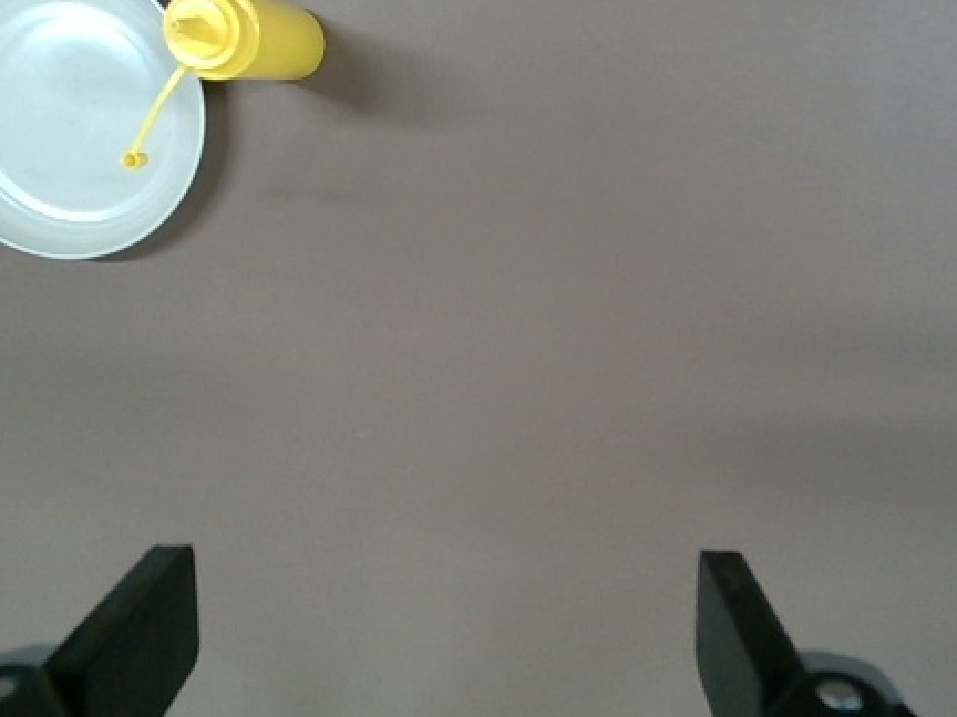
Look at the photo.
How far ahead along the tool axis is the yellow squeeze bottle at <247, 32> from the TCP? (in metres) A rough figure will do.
0.29 m.
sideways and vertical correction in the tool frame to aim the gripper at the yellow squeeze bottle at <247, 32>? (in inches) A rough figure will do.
Left 5 in / up 6 in.
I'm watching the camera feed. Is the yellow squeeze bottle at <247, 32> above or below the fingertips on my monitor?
Above.
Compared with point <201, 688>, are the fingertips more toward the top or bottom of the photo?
Top.
